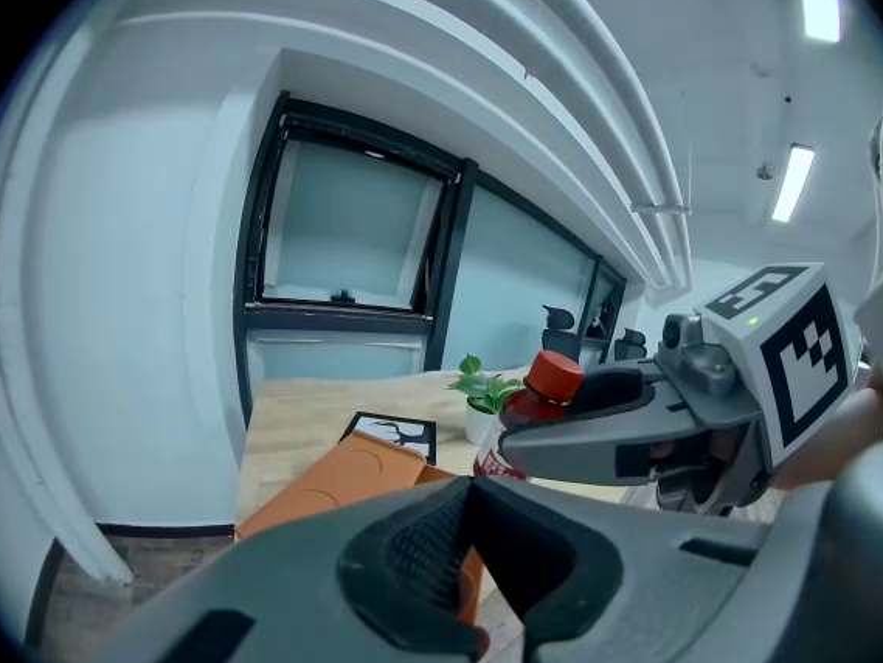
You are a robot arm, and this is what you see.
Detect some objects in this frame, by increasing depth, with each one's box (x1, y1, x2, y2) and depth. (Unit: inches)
orange box: [236, 432, 483, 624], 12.5 in
green potted plant: [448, 354, 523, 444], 19.5 in
black and white card: [341, 411, 436, 464], 20.9 in
black office chair: [542, 306, 580, 362], 61.1 in
black office chair: [613, 328, 647, 360], 94.6 in

